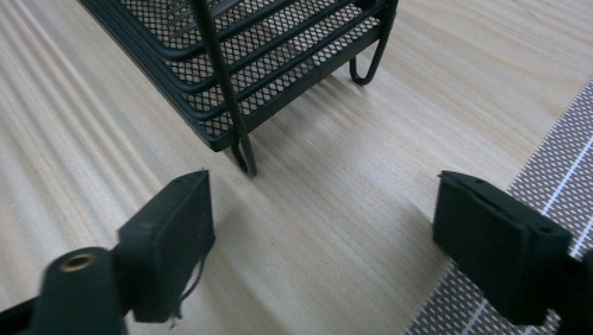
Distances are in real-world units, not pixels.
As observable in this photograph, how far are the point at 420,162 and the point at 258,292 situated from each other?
74 millimetres

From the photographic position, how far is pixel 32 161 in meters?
0.118

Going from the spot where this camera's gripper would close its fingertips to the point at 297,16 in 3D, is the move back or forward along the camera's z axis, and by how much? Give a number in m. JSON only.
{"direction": "forward", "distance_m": 0.040}

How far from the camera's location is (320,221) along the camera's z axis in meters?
0.105

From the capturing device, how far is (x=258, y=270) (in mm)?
98

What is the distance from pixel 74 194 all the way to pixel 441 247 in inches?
5.14

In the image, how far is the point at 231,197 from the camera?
0.359ft

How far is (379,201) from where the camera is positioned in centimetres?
10.8

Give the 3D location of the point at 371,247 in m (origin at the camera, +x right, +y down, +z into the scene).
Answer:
(0.025, 0.027, 0.100)

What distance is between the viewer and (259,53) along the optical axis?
7.3 cm

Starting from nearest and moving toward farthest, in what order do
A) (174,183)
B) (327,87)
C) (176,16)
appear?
1. (174,183)
2. (327,87)
3. (176,16)

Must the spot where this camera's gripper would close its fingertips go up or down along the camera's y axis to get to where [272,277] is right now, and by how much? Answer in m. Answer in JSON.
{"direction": "down", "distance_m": 0.029}

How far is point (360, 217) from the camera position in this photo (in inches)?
4.15

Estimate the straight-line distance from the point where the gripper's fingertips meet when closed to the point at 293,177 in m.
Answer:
0.010

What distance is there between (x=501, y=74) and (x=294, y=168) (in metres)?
0.103

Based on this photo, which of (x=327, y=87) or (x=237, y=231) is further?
(x=327, y=87)

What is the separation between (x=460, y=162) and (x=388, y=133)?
0.095ft

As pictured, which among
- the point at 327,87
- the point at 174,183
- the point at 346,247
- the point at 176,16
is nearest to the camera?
the point at 174,183

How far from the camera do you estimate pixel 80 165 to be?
116 mm

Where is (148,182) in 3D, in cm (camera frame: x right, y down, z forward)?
(-5.5, 0.6, 11.3)

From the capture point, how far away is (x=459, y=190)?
7.6 centimetres

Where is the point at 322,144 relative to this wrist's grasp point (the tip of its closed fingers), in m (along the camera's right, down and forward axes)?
(0.001, -0.015, 0.007)

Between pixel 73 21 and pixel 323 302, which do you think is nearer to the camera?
pixel 323 302

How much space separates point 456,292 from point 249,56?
0.091 metres

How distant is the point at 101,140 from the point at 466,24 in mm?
176

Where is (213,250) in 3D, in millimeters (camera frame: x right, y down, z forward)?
(-27, 28, 101)
